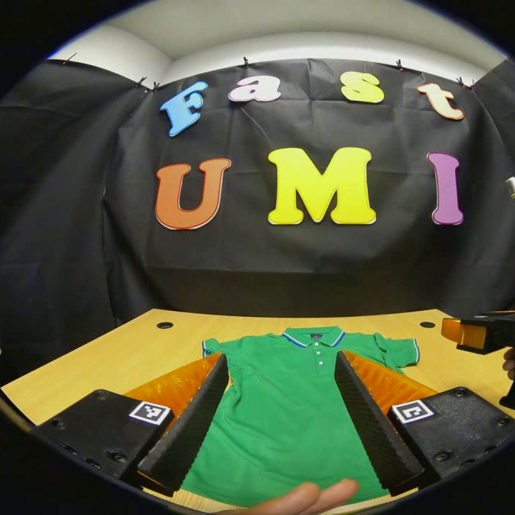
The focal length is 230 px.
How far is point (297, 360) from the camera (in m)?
0.448
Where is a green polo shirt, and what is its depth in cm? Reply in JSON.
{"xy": [305, 431], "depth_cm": 24.0}
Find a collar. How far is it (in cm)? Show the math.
Position in the image: (299, 337)
Endpoints: (285, 337), (343, 336)
Span in the image = √((343 - 285)² + (337 - 336)²) = 58 px
Real span ≈ 14.9 cm
Depth = focal length · real span / span in the image = 230 · 14.9 / 58 = 59.1 cm
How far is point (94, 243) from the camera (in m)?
0.679
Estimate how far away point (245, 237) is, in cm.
72.3
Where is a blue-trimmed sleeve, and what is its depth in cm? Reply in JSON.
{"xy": [400, 349], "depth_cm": 44.9}
